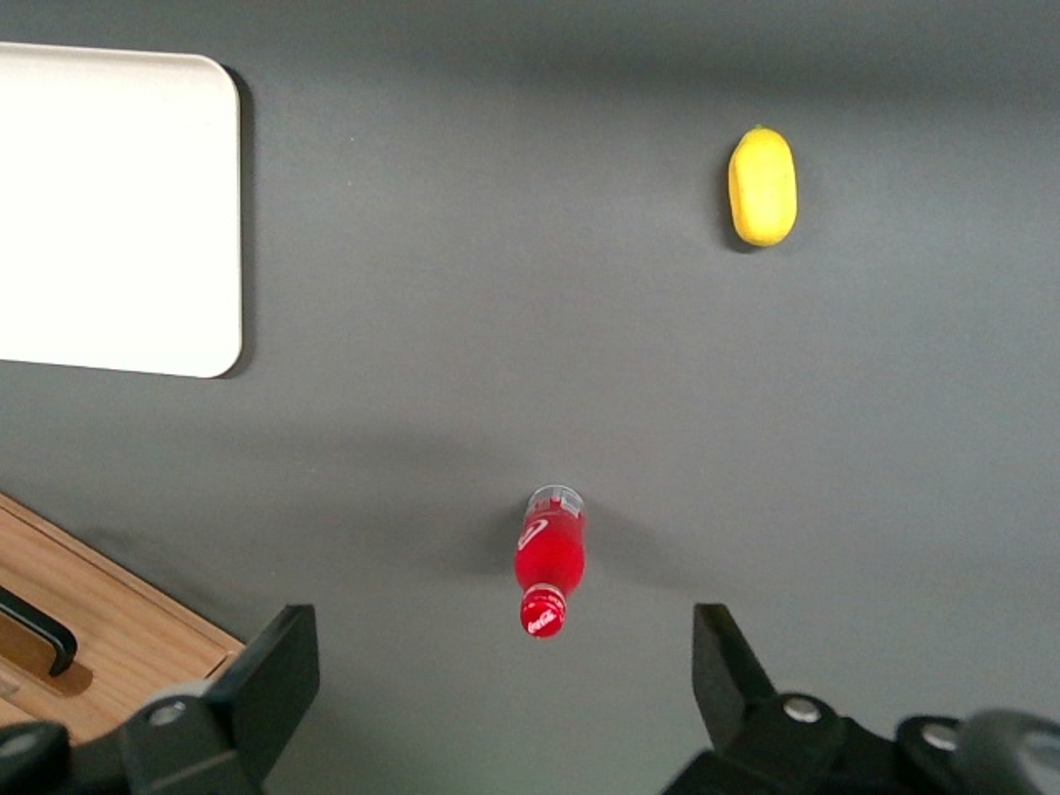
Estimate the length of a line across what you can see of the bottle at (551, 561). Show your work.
Real span ~ 5.0 cm
Edges: (514, 560), (583, 562)
Apparent span = sqrt((583 - 514)**2 + (562 - 560)**2) = 69 px
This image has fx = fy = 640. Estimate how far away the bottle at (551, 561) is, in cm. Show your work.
Distance = focal length * real span / apparent span = 640 * 5.0 / 69 = 46.4 cm
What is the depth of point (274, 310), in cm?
55.5
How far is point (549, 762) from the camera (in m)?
0.617
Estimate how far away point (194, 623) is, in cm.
59.4
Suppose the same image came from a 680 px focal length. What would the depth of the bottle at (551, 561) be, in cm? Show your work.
Distance = focal length * real span / apparent span = 680 * 5.0 / 69 = 49.3 cm
